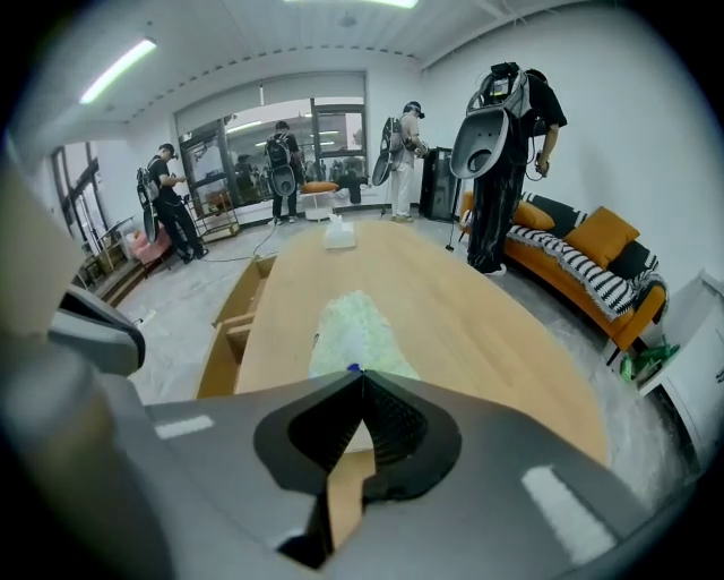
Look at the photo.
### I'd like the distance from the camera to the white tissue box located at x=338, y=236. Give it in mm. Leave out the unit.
470

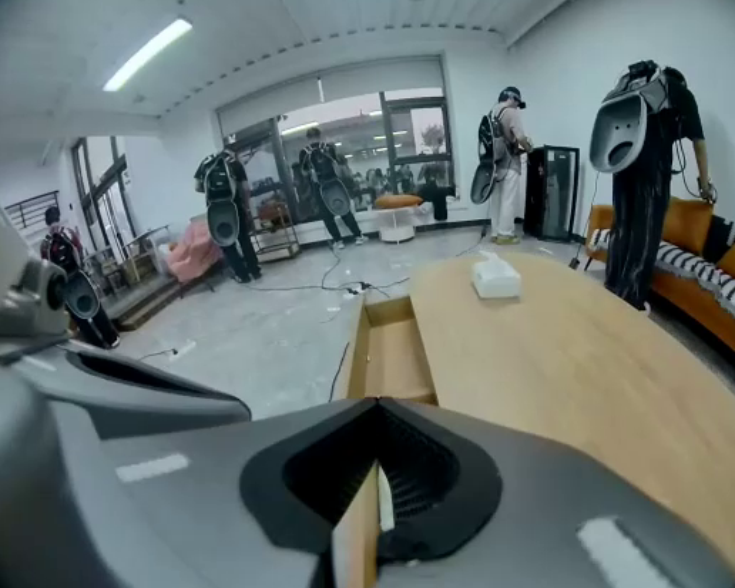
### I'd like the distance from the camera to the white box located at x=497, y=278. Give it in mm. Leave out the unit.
407

